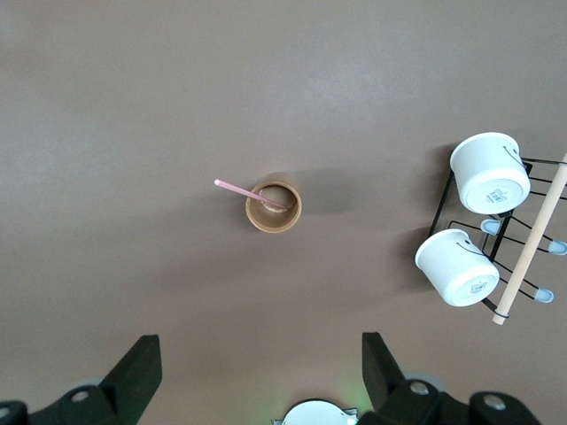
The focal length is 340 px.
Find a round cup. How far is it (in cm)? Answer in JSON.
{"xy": [491, 176], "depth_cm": 45.2}
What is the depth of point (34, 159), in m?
0.621
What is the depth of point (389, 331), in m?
0.682
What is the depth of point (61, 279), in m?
0.675
